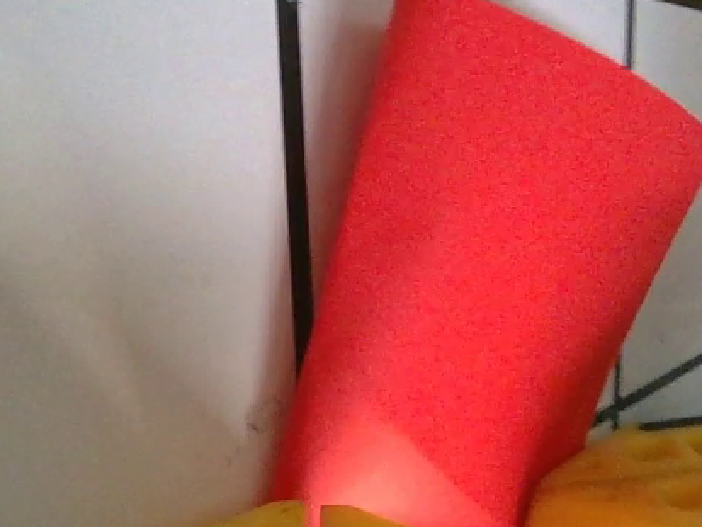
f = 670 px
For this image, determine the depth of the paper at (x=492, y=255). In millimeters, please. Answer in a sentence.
The estimated depth of the paper at (x=492, y=255) from the camera is 112 mm.

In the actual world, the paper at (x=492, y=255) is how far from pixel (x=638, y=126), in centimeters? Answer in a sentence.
Taking depth into account, the paper at (x=492, y=255) and pixel (x=638, y=126) are 3.8 cm apart.

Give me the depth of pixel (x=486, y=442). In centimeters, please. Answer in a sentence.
From where the picture was taken, pixel (x=486, y=442) is about 12.3 cm away.

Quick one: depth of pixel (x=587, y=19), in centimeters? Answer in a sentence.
The estimated depth of pixel (x=587, y=19) from the camera is 14.5 cm.

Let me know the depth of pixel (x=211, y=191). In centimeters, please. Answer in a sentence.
The camera sees pixel (x=211, y=191) at a depth of 8.5 cm.

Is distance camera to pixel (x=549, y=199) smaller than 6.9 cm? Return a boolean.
false

